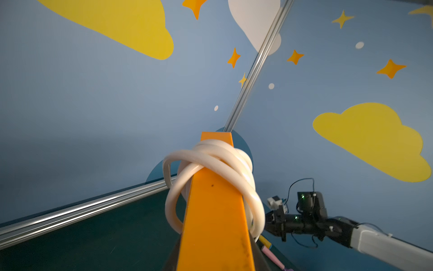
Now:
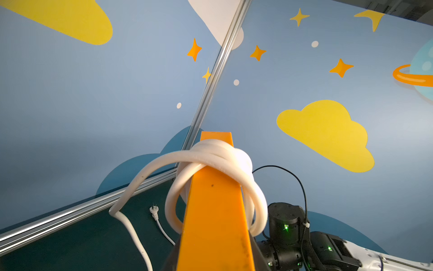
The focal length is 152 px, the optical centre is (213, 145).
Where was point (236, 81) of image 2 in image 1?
[271, 85]
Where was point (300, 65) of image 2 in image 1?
[341, 68]
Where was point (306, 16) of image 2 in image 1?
[351, 18]
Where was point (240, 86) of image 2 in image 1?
[274, 89]
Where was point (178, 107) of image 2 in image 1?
[215, 109]
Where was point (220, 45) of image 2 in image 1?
[257, 51]
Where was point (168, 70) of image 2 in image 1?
[211, 76]
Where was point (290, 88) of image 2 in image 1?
[329, 91]
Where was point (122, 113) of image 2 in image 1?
[173, 114]
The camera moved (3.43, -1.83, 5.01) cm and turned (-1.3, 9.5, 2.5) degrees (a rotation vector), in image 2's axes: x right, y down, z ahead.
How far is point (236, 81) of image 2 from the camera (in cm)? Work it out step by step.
Same point in image 1: (271, 85)
Lens distortion: small
With the camera's turn undone = (271, 85) rotated by (1.3, -9.5, -2.5) degrees = (241, 82)
Disparity in x = 241 − 236 = 5 px, too small to triangulate
Estimated depth ≈ 66.0 cm
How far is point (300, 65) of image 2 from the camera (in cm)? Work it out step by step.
Same point in image 1: (341, 68)
Lens distortion: small, but non-square pixels can throw off triangulation
Estimated depth ≈ 56.4 cm
